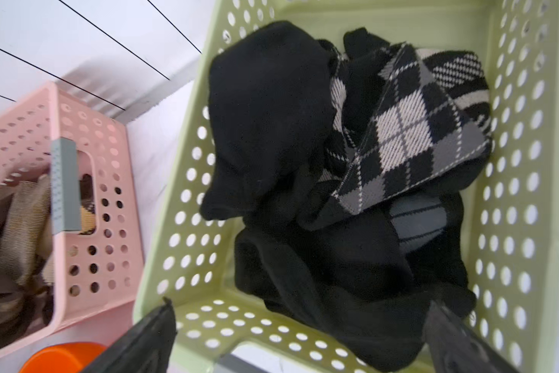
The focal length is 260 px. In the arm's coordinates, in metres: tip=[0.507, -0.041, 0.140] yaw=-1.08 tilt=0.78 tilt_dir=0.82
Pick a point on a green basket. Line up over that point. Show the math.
Green basket: pixel (516, 144)
Where the gripper would land: (332, 294)
Error right in the picture ≈ 0.104 m
Error up in the picture ≈ 0.076 m
Picture right, in the arm's axes = (cos(yaw), sin(yaw)) = (cos(-1.08), sin(-1.08)) = (0.471, -0.882)
Picture up, in the arm's axes = (-sin(yaw), cos(yaw)) = (0.882, 0.471)
Move = error right × picture right + error up × picture up = 0.104 × (0.471, -0.882) + 0.076 × (0.882, 0.471) = (0.116, -0.056) m
Goal = tip + move = (0.507, -0.041) + (0.116, -0.056) = (0.623, -0.097) m
Length of the move = √(0.116² + (-0.056)²) = 0.129 m
Already lined up (within 0.02 m)? 0.129 ≥ 0.02, so no
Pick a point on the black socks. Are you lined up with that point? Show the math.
Black socks: pixel (273, 111)
Where the gripper would land: (332, 294)
Error right in the picture ≈ -0.029 m
Error up in the picture ≈ 0.101 m
Picture right, in the arm's axes = (cos(yaw), sin(yaw)) = (cos(-1.08), sin(-1.08)) = (0.471, -0.882)
Picture up, in the arm's axes = (-sin(yaw), cos(yaw)) = (0.882, 0.471)
Move = error right × picture right + error up × picture up = -0.029 × (0.471, -0.882) + 0.101 × (0.882, 0.471) = (0.075, 0.073) m
Goal = tip + move = (0.507, -0.041) + (0.075, 0.073) = (0.582, 0.032) m
Length of the move = √(0.075² + 0.073²) = 0.105 m
Lined up (within 0.02 m)? 0.105 ≥ 0.02, so no
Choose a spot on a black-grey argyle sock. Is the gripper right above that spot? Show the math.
Black-grey argyle sock: pixel (405, 131)
Where the gripper would land: (332, 294)
Error right in the picture ≈ 0.048 m
Error up in the picture ≈ 0.092 m
Picture right, in the arm's axes = (cos(yaw), sin(yaw)) = (cos(-1.08), sin(-1.08)) = (0.471, -0.882)
Picture up, in the arm's axes = (-sin(yaw), cos(yaw)) = (0.882, 0.471)
Move = error right × picture right + error up × picture up = 0.048 × (0.471, -0.882) + 0.092 × (0.882, 0.471) = (0.104, 0.001) m
Goal = tip + move = (0.507, -0.041) + (0.104, 0.001) = (0.611, -0.040) m
Length of the move = √(0.104² + 0.001²) = 0.104 m
Lined up (within 0.02 m)? 0.104 ≥ 0.02, so no
